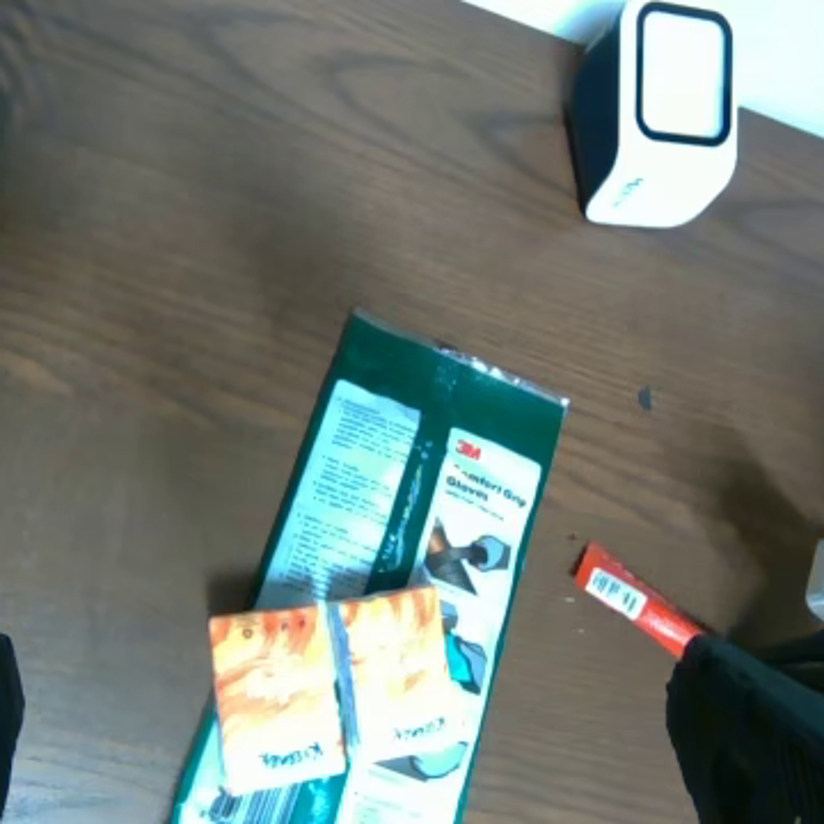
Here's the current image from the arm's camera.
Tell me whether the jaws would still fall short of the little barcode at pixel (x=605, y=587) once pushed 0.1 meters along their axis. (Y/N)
Y.
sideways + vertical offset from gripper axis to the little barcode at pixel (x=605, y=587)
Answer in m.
0.152 meters to the right; 0.206 meters down.
